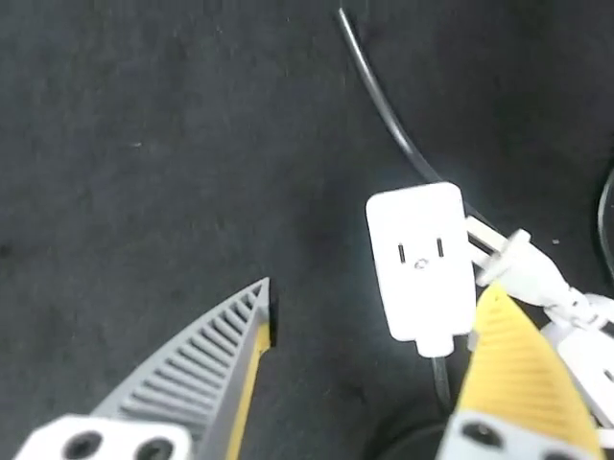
Q1. Find the distance between the white outlet located at (419, 260) and the camera.
A1. approximately 140 millimetres

Q2. If I'm looking through this camera, how far away is the surface at (95, 297)?
A2. approximately 160 millimetres

Q3. Depth to the surface at (467, 137), please.
A3. approximately 158 millimetres

Q4. The surface at (373, 264) is how far from the camera?
A4. approximately 160 millimetres

Q5. Give me the range from the camera to the surface at (532, 315).
A5. approximately 163 millimetres

Q6. At what distance from the camera does the surface at (608, 94) appear?
A6. approximately 158 millimetres

